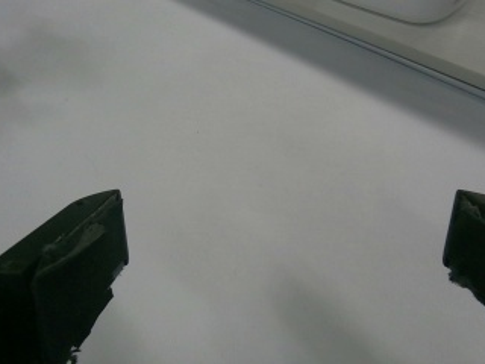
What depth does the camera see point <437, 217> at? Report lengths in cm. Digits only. 16.9
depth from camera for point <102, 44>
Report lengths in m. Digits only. 0.310
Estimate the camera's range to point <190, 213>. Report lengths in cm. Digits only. 19.0
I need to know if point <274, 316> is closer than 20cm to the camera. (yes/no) Yes.
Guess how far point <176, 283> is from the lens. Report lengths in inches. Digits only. 6.6
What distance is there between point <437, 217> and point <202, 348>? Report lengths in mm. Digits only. 135
